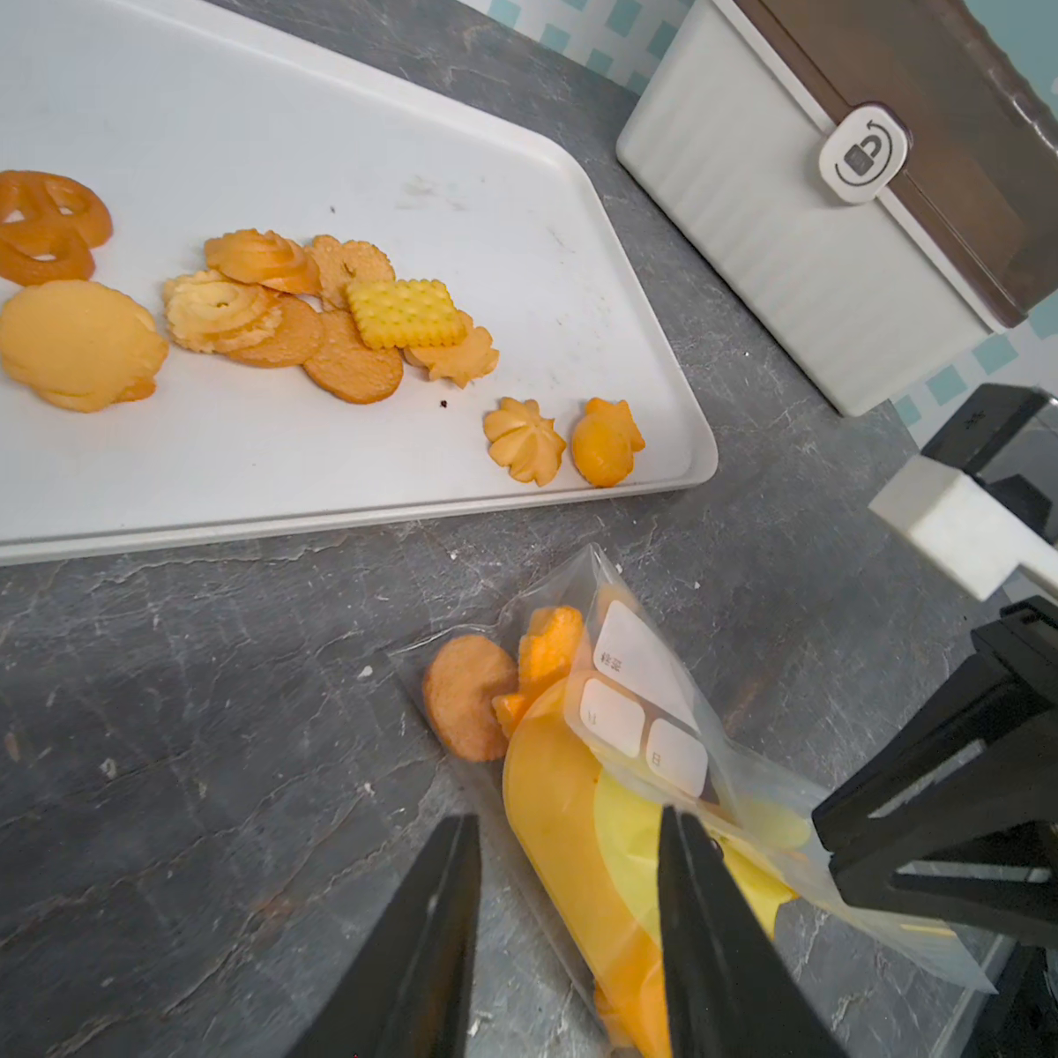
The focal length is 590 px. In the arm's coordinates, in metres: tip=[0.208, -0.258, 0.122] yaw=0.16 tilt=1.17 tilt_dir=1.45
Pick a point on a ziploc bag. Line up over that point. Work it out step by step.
Ziploc bag: pixel (622, 747)
Spot straight below the gripper: (352, 896)
Gap right in the picture ≈ 0.068 m
Gap up in the picture ≈ 0.040 m
Picture right, in the arm's axes = (cos(yaw), sin(yaw)) = (cos(0.16), sin(0.16)) = (0.987, 0.159)
Picture up, in the arm's axes = (-sin(yaw), cos(yaw)) = (-0.159, 0.987)
Move = gap right · picture right + gap up · picture up = 0.068 · (0.987, 0.159) + 0.040 · (-0.159, 0.987) = (0.061, 0.050) m
Goal = tip + move = (0.208, -0.258) + (0.061, 0.050) = (0.269, -0.208) m
Length of the move = √(0.061² + 0.050²) = 0.079 m
Lined up before moving (within 0.02 m)? 0.079 ≥ 0.02, so no
